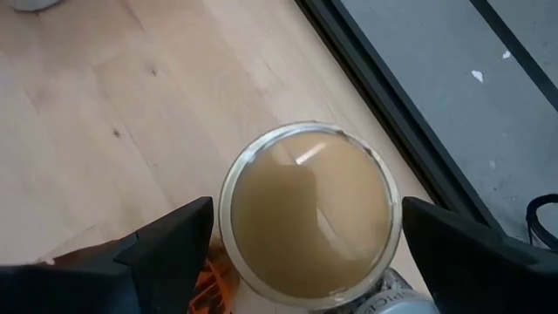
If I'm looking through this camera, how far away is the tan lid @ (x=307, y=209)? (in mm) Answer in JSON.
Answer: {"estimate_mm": 86}
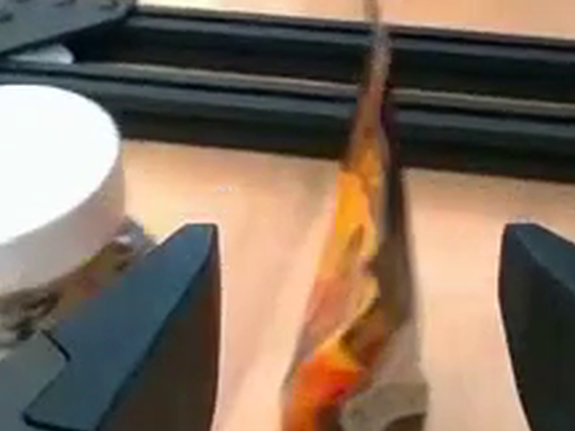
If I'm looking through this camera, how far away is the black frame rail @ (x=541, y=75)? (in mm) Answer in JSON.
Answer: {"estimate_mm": 336}
